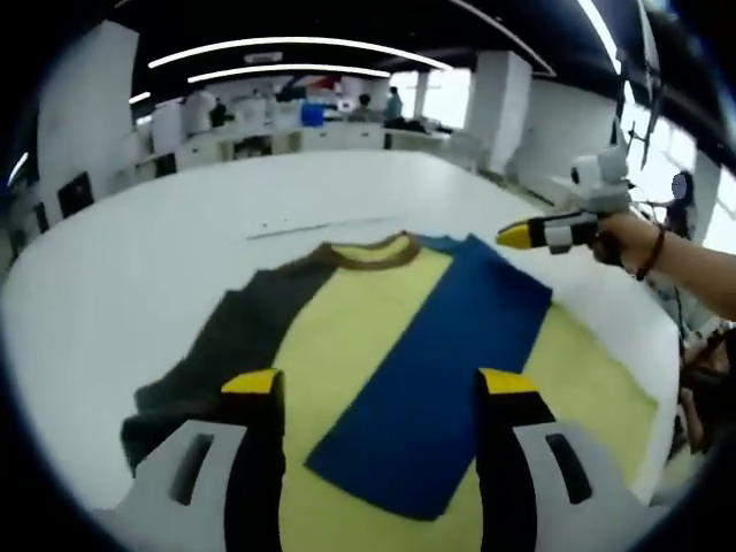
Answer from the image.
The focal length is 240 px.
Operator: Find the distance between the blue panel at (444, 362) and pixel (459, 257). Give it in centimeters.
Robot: 16.6 centimeters
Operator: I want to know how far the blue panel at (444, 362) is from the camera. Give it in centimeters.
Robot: Roughly 17.6 centimeters from the viewpoint.
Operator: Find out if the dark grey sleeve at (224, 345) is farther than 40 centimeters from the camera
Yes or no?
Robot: no
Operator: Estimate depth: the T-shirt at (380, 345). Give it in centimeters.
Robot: The depth is 18.8 centimeters.
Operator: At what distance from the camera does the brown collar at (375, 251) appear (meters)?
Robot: Roughly 0.295 meters from the viewpoint.
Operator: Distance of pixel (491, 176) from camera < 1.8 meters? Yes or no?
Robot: no
